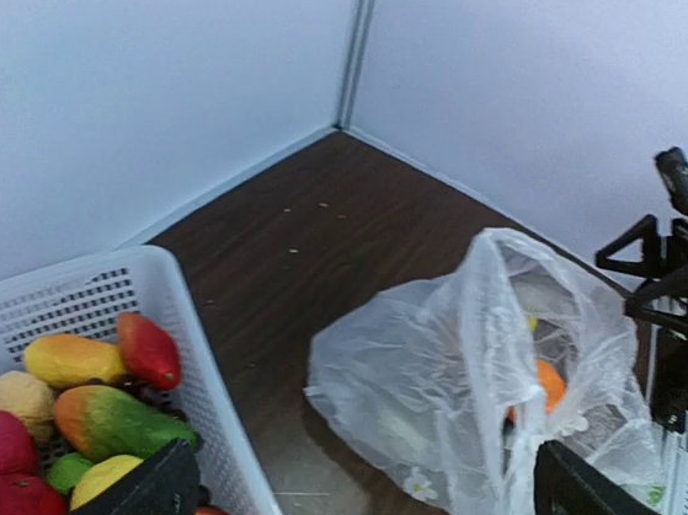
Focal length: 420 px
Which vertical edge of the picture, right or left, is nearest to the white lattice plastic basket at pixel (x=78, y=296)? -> left
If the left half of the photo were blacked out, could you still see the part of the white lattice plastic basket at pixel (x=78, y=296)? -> no
